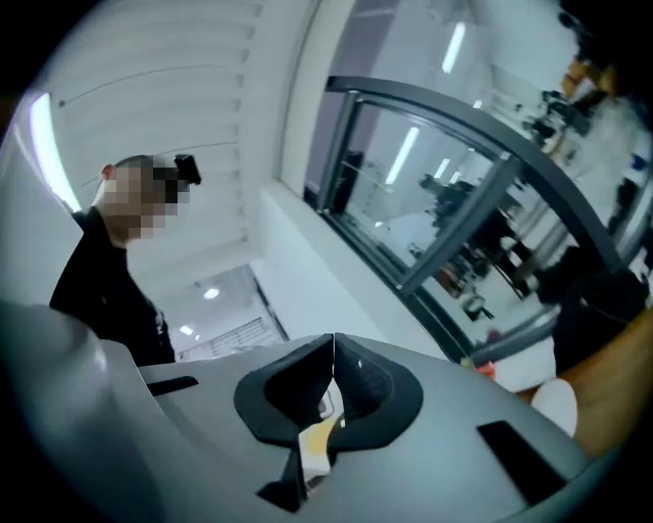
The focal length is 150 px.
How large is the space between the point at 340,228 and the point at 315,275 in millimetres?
361

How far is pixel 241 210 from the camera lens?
5.710 feet

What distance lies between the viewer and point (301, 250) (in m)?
1.04

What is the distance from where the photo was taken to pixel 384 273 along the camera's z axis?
2.889 ft

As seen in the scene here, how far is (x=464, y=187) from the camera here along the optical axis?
1.626 ft

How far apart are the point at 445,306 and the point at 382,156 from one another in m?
1.00

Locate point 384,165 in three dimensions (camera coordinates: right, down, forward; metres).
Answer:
(0.298, -0.509, 0.753)

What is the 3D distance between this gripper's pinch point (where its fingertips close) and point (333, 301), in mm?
863

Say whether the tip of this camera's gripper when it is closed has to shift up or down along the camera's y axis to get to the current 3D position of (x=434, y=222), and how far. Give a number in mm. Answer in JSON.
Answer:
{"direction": "up", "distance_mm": 227}

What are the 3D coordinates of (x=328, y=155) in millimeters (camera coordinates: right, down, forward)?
(-15, -672, 902)

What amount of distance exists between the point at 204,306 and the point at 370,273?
6.34 m

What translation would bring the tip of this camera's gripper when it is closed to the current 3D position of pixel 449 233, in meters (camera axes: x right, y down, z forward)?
(0.526, -0.160, 0.462)

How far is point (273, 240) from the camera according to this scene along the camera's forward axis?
143.1cm

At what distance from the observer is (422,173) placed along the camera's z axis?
2.027 feet

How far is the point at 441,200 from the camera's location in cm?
59.4

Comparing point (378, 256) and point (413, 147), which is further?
point (378, 256)

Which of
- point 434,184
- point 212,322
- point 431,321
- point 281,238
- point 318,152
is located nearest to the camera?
point 434,184

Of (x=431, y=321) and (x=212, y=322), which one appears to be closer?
(x=431, y=321)

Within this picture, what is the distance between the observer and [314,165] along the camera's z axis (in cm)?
103.4

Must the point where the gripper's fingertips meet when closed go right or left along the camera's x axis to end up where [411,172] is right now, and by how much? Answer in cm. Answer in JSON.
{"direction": "right", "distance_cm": 41.1}

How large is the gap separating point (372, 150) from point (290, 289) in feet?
4.49

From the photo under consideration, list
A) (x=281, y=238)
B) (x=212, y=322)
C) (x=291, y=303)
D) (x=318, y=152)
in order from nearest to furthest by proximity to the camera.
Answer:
(x=318, y=152) → (x=281, y=238) → (x=291, y=303) → (x=212, y=322)

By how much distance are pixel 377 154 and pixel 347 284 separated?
29.41 inches

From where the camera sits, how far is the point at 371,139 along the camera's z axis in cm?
73.8

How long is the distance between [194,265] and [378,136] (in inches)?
94.68

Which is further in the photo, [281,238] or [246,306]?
[246,306]

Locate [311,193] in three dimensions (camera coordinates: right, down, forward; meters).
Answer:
(-0.150, -0.518, 1.178)
